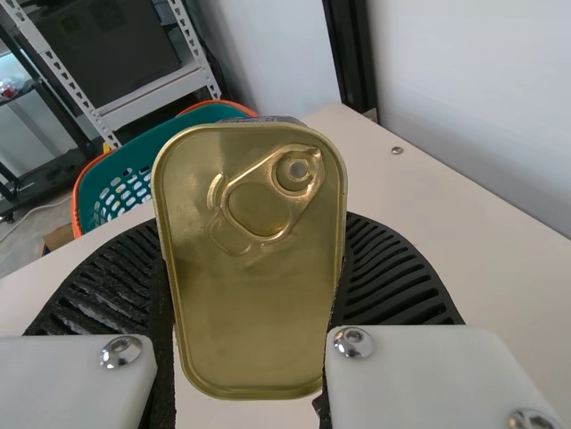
### Camera-to-surface at [524, 54] range? (Unit: inches)
Depth: 11.6 in.

### How far off is the surface at [16, 235] from whoever took this picture? (Unit: inches)
Maybe 81.1 in.

### how far away is the surface at [376, 76] from the camera in this shot
(Unit: inches)
It's 19.9 in away.

### I'd like the distance from the camera to the surface at [373, 122]. (Unit: inches)
That's 19.4 in.

### How far into the scene is the surface at [233, 372], counting from the camera? (Unit: inches)
Looks like 4.3 in.

### Guess how far the surface at [256, 57] is from the lens. (Unit: inches)
About 35.7 in.

### Check: the surface at [197, 208] nearer than 4.6 in to camera? Answer yes or no.
Yes

